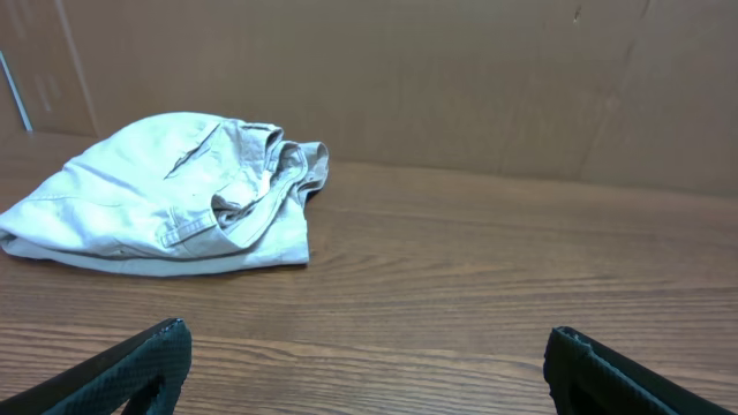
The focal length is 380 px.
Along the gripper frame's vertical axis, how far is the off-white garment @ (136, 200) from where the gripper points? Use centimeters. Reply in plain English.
The gripper's vertical error to the off-white garment @ (136, 200), expressed in its own frame, is 8.4 centimeters down.
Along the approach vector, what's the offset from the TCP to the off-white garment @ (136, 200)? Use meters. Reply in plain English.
The fingertips would draw level with the off-white garment @ (136, 200) after a forward move of 0.267 meters.
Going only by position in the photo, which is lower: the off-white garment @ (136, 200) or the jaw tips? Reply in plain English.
In the photo, the jaw tips appear lower than the off-white garment @ (136, 200).
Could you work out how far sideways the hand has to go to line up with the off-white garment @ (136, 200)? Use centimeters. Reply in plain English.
Taken left-right from the claw, the off-white garment @ (136, 200) is located 23.4 centimeters left.
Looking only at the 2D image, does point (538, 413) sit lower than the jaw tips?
Yes.
